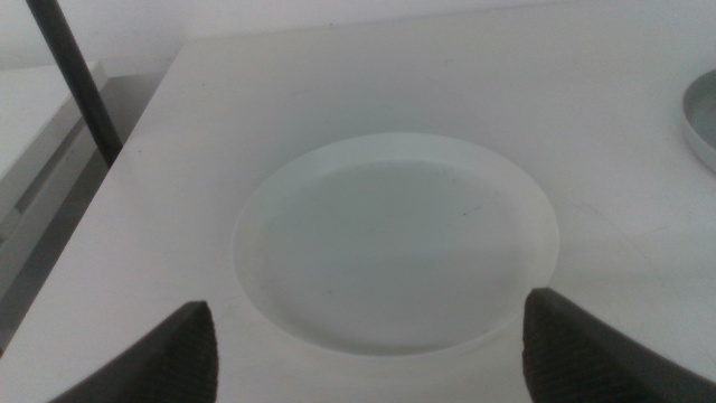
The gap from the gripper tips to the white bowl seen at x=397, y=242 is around 18.8 centimeters.
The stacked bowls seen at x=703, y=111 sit 38.5 centimeters from the gripper's fingertips.
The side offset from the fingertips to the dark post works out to 21.8 centimeters left.
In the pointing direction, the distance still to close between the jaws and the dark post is 29.5 centimeters.
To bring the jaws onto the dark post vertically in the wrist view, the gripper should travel 2.2 centimeters up.
